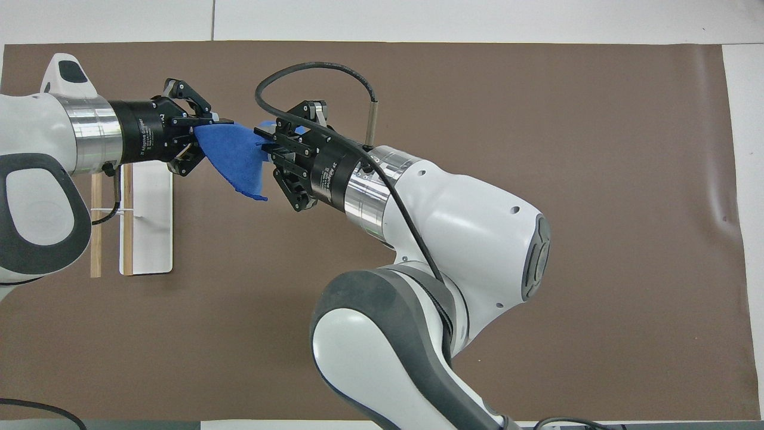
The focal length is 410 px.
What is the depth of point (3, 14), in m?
0.92
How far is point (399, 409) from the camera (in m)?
0.27
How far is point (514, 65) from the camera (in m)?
0.89
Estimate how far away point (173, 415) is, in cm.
80.7
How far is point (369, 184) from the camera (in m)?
0.37
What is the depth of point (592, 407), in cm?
81.3
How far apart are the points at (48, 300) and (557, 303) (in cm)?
104.8
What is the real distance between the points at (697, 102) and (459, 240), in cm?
87.6
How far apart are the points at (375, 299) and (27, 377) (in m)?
0.92
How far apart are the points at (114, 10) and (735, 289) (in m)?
1.47
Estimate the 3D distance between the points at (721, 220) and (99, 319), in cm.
129.8
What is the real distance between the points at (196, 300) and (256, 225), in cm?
19.3
